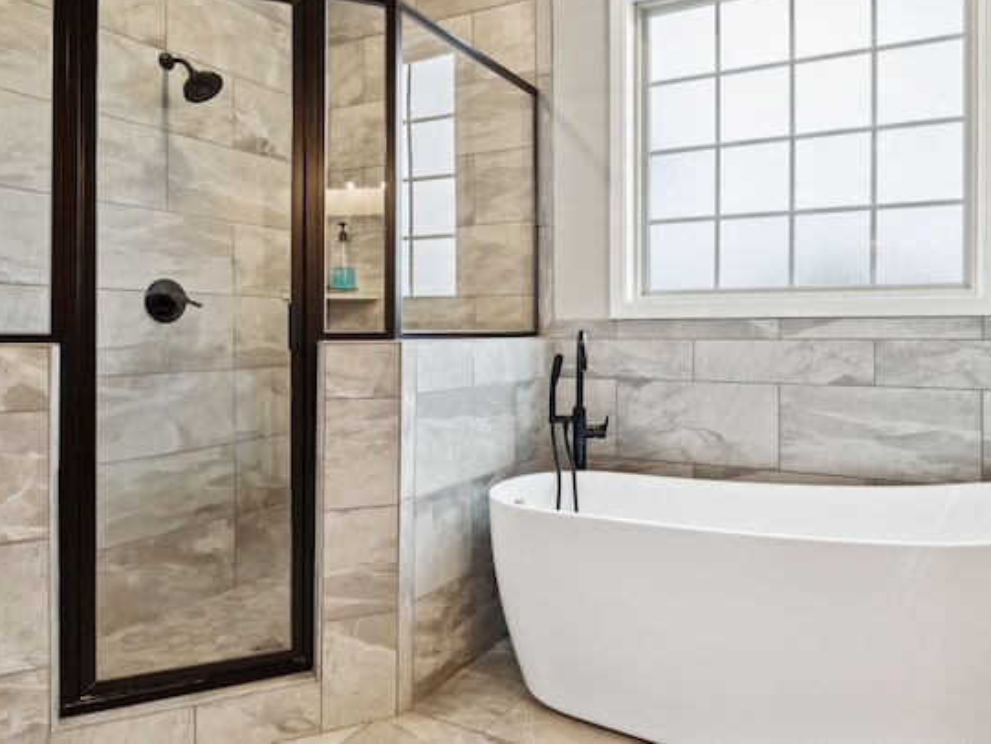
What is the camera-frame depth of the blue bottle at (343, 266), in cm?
191.0
